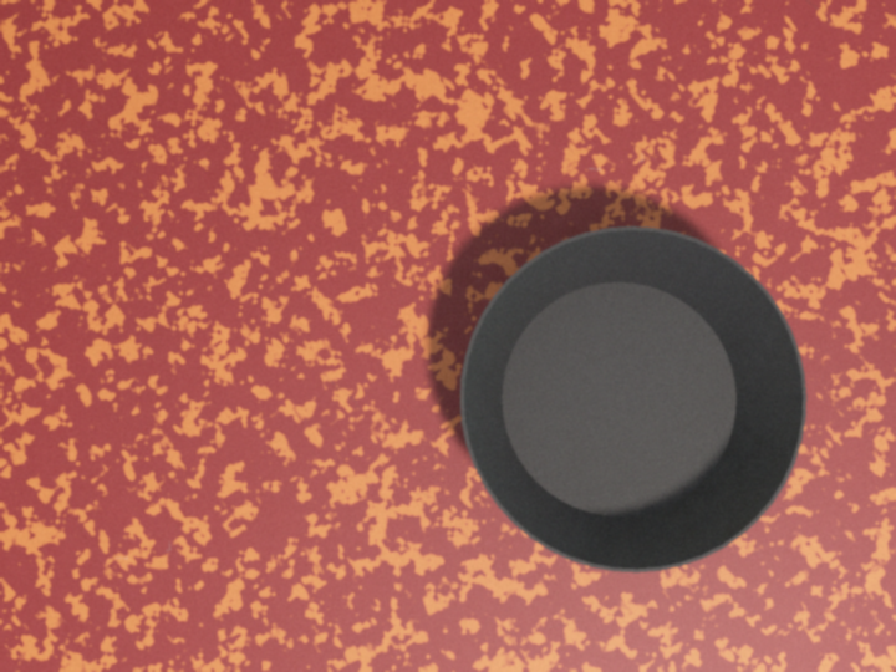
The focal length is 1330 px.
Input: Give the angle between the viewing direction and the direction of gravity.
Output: 3 deg
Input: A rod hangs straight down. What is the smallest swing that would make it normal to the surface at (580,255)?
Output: 72 deg
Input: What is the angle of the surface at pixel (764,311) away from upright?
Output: 17 deg
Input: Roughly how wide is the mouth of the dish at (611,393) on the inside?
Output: 13.5 centimeters
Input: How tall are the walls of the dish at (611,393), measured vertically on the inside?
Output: 5.0 centimeters
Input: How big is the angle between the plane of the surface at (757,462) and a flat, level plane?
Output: 72 deg
